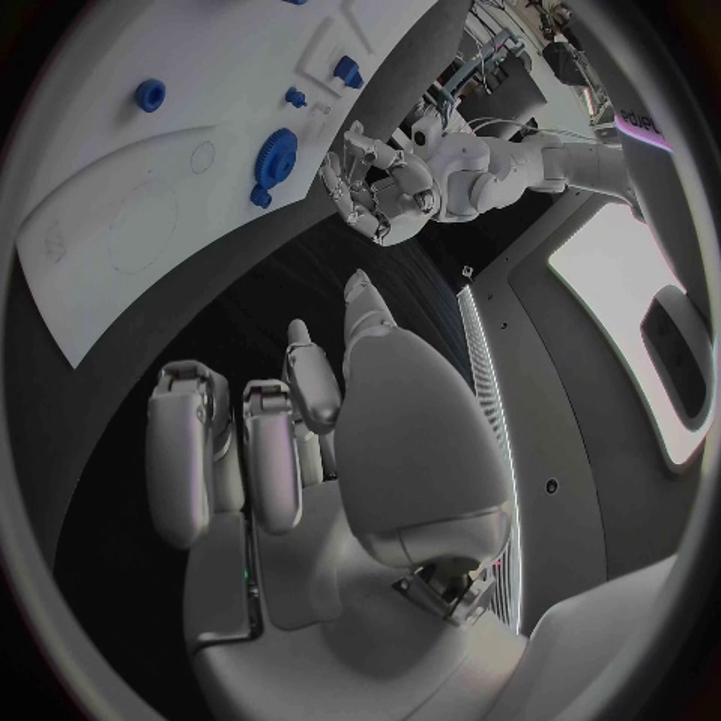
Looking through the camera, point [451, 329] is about 7 feet away.
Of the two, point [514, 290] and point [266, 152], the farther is point [514, 290].
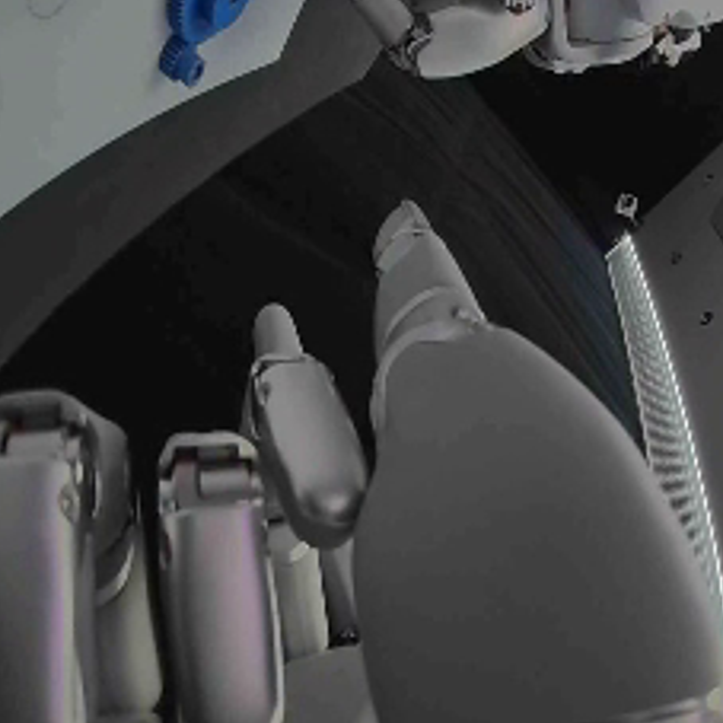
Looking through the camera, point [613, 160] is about 8 feet away.
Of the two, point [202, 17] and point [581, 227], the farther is point [581, 227].
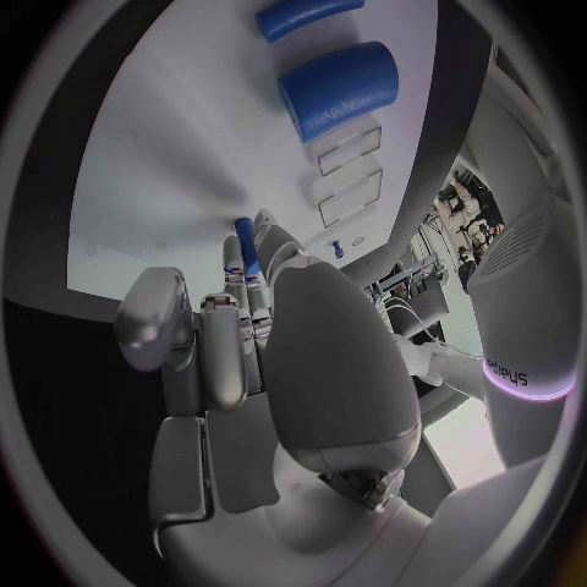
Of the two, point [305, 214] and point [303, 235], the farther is point [303, 235].
